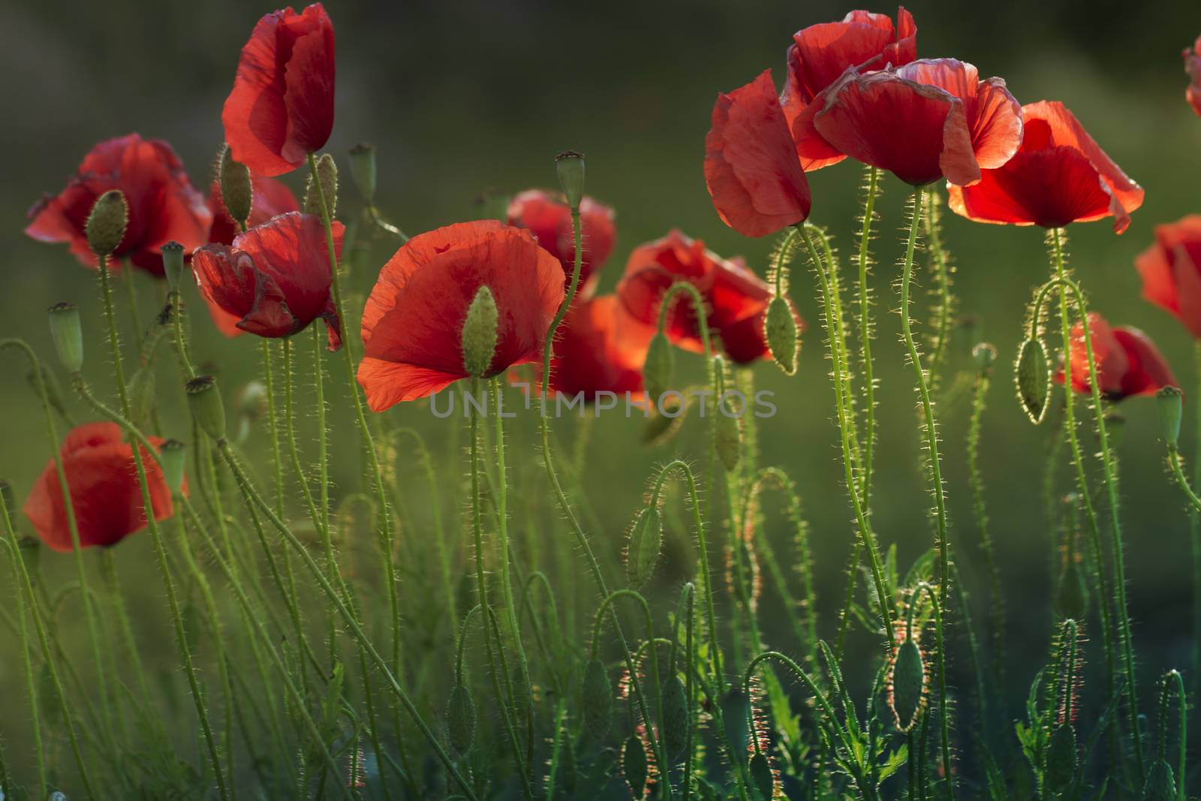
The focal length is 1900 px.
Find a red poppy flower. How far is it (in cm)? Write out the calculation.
Position in the image: (444, 302)
Edge pixels: (358, 371), (546, 251)
Size in pixels = √((546 - 358)² + (371 - 251)²) = 223 px
True size ≈ 5.4 cm
Depth = focal length × true size / size in pixels = 1900 × 5.4 / 223 = 46.0 cm
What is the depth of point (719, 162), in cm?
46.6
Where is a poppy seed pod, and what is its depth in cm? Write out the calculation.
Position in the image: (480, 332)
Edge pixels: (476, 377), (486, 286)
Size in pixels = √((486 - 476)² + (377 - 286)²) = 92 px
True size ≈ 2.1 cm
Depth = focal length × true size / size in pixels = 1900 × 2.1 / 92 = 43.4 cm
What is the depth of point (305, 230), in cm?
48.5
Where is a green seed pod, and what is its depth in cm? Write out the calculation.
Position in the image: (908, 685)
Edge pixels: (904, 730), (910, 639)
Size in pixels = √((910 - 904)² + (730 - 639)²) = 91 px
True size ≈ 2.2 cm
Depth = focal length × true size / size in pixels = 1900 × 2.2 / 91 = 45.9 cm
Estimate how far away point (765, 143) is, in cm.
46.3
